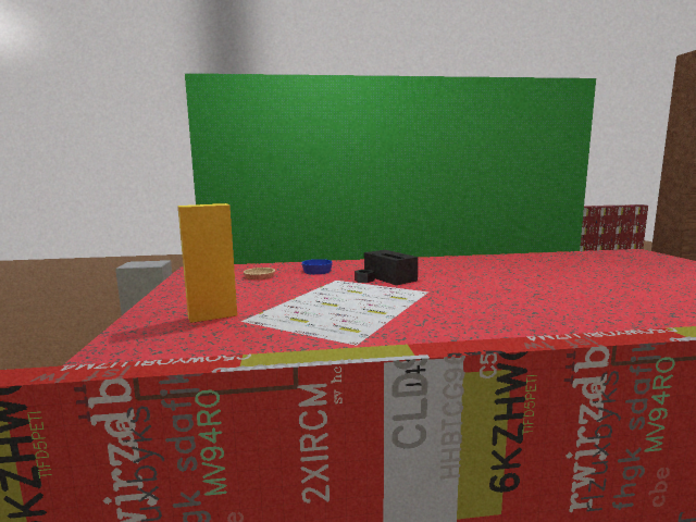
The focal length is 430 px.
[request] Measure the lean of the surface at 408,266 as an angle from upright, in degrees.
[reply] 0
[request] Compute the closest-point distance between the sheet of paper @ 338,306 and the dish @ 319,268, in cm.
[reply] 6.5
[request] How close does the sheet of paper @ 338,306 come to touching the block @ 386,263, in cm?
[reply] 1.8
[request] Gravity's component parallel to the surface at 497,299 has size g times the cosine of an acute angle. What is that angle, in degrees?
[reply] 90
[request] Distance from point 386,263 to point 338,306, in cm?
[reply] 19.3
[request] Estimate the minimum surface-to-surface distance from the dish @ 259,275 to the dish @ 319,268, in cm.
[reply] 6.4
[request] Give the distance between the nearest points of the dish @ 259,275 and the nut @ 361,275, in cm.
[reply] 18.3
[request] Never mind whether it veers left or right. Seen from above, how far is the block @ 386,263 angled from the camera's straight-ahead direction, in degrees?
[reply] 34
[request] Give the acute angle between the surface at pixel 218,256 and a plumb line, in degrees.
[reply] 0
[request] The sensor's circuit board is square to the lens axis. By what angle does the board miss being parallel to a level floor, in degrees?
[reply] 78
